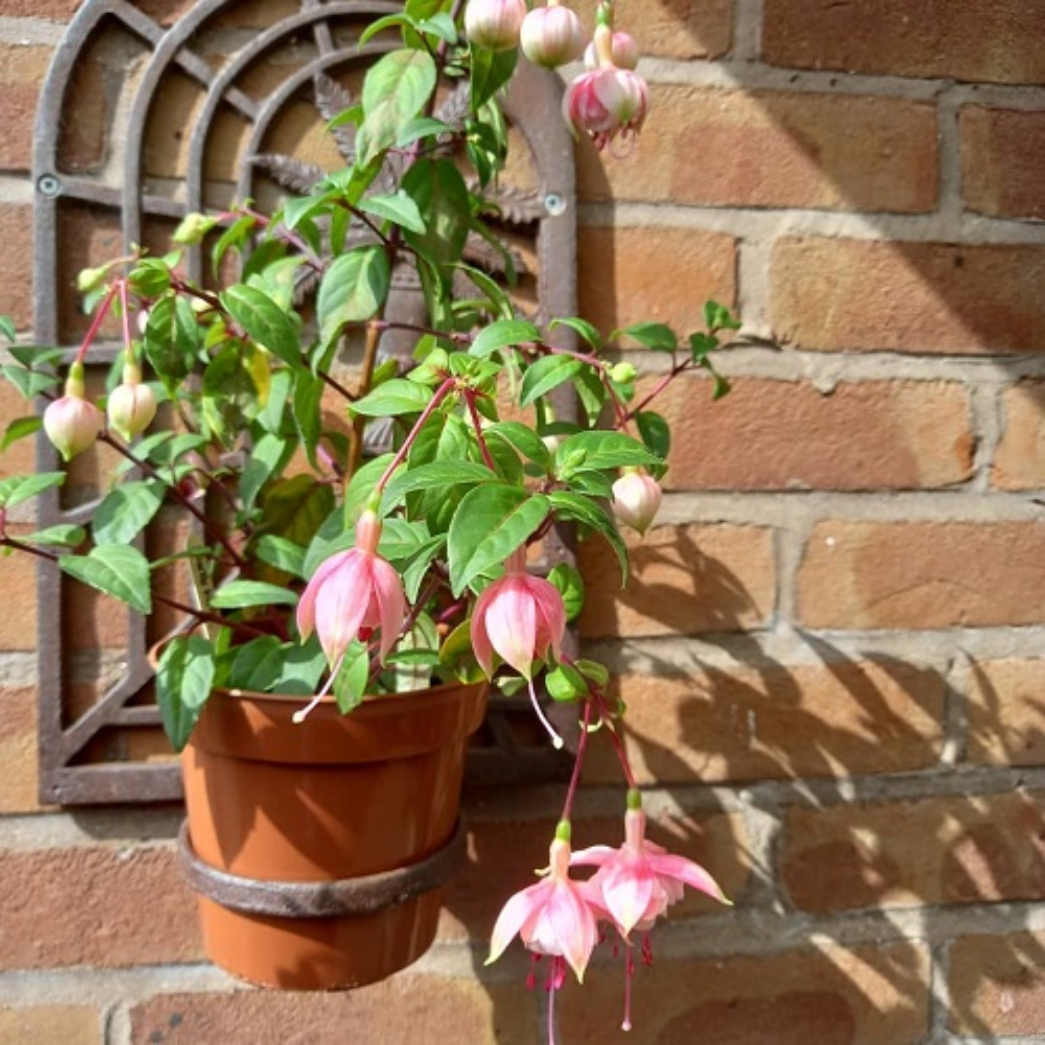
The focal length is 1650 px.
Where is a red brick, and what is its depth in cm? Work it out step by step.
Position in the image: (776, 153)
Opposite edges: (579, 153), (935, 149)
Size in pixels = √((935 − 579)² + (153 − 149)²) = 356 px
Actual size ≈ 23.2 cm
Depth = focal length × actual size ÷ size in pixels = 1650 × 23.2 ÷ 356 = 107.5 cm
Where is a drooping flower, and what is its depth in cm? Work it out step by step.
Position in the image: (642, 876)
Opposite edges: (573, 855), (728, 901)
Size in pixels = √((728 − 573)² + (901 − 855)²) = 162 px
Actual size ≈ 8.0 cm
Depth = focal length × actual size ÷ size in pixels = 1650 × 8.0 ÷ 162 = 81.5 cm
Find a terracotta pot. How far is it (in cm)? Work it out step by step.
Position in the image: (324, 832)
Opposite edges: (233, 972), (439, 686)
Size in pixels = √((439 − 233)² + (972 − 686)²) = 352 px
Actual size ≈ 18.7 cm
Depth = focal length × actual size ÷ size in pixels = 1650 × 18.7 ÷ 352 = 87.7 cm
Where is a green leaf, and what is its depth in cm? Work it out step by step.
Position in the image: (184, 684)
Opposite edges: (174, 749), (191, 636)
Size in pixels = √((191 − 174)² + (749 − 636)²) = 114 px
Actual size ≈ 5.8 cm
Depth = focal length × actual size ÷ size in pixels = 1650 × 5.8 ÷ 114 = 83.9 cm
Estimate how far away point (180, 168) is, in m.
1.014
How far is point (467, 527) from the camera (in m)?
0.674
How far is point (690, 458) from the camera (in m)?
1.069
